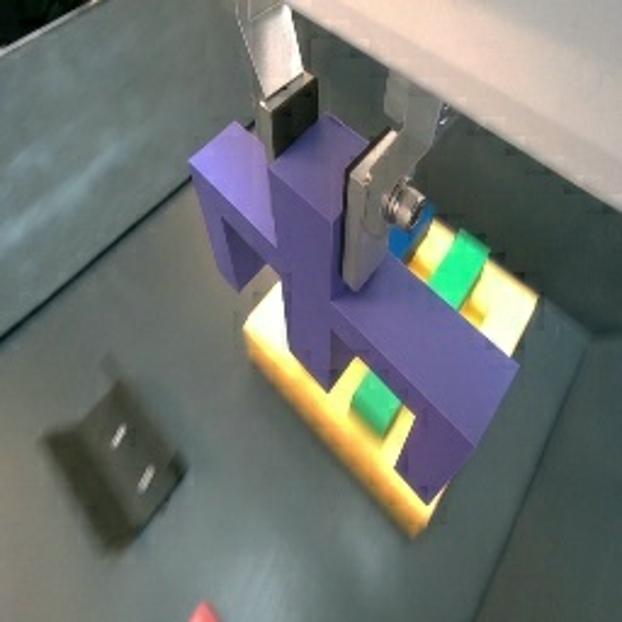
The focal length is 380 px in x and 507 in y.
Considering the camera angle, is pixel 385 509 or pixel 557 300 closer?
pixel 385 509

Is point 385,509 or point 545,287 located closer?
point 385,509

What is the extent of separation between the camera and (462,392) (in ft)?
0.44

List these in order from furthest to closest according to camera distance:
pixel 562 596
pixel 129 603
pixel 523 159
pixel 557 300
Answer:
1. pixel 557 300
2. pixel 523 159
3. pixel 129 603
4. pixel 562 596

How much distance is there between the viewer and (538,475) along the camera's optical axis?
379 millimetres

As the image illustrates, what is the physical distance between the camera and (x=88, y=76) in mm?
505

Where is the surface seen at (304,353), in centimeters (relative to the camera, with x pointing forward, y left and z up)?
(19.7, 0.0, -1.7)

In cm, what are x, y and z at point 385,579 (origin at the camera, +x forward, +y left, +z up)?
(35.4, -7.6, -19.0)

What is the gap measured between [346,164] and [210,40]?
56.0cm

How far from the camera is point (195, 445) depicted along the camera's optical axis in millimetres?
408

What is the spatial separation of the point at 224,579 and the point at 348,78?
0.49 metres

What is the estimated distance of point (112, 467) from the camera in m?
0.39

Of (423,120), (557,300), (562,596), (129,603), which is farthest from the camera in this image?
(557,300)

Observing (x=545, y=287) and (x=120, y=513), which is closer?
(x=120, y=513)

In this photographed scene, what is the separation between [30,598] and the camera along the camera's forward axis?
350 mm

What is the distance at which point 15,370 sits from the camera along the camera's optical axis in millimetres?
447

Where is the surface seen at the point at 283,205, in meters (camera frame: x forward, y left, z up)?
(0.141, 0.008, 0.029)

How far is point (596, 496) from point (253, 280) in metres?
0.40

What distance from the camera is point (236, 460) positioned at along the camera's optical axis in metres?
0.40

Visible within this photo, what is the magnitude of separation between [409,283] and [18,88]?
0.54 m

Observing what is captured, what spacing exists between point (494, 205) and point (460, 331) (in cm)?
38.6

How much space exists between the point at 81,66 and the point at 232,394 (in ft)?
1.27

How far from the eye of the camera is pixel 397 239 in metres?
0.42
